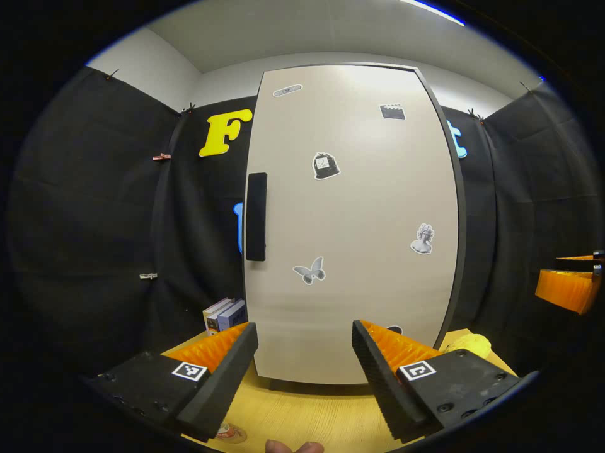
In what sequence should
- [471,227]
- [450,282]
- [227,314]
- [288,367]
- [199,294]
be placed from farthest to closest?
1. [199,294]
2. [471,227]
3. [227,314]
4. [288,367]
5. [450,282]

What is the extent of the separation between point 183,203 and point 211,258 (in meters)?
0.36

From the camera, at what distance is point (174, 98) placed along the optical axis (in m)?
0.89

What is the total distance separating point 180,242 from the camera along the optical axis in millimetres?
899

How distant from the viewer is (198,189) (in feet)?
2.94

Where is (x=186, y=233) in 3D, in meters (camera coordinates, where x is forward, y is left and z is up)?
(0.896, 0.585, -0.036)

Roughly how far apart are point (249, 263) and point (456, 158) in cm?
43.4

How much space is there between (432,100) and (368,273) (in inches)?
15.94

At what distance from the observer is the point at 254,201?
1.048 ft

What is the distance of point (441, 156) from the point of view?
0.891ft

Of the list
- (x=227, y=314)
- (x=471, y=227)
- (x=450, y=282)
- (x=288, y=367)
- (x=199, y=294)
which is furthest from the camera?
(x=199, y=294)

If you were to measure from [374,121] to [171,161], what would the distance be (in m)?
1.10

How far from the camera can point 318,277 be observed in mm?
320

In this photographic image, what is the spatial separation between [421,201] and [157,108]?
4.577ft

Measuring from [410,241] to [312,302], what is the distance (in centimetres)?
19.8

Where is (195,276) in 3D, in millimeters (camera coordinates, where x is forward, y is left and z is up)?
(887, 539, -285)

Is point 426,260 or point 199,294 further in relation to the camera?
point 199,294

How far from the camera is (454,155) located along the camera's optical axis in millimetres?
263

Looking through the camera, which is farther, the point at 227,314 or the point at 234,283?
the point at 234,283

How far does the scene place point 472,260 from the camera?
2.360 ft

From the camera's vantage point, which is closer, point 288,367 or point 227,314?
point 288,367

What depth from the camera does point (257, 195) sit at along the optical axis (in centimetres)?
31.9

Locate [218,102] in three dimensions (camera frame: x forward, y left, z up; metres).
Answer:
(0.918, 0.505, 0.846)
